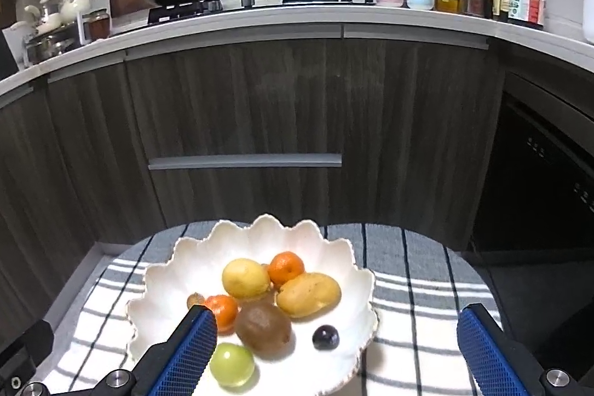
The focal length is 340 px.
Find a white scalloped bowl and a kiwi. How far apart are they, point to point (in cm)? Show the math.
White scalloped bowl: at (283, 386), depth ≈ 32.2 cm
Kiwi: at (263, 327), depth ≈ 33.6 cm
Difference in the image plane ≈ 6.7 cm
Depth difference = 33.6 - 32.2 = 1.4 cm
Total distance = √(difference in the image plane² + depth difference²) = √(6.7² + 1.4²) = 6.8 cm
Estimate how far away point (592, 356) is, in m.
0.39
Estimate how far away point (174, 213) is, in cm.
101.8
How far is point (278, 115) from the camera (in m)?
0.83
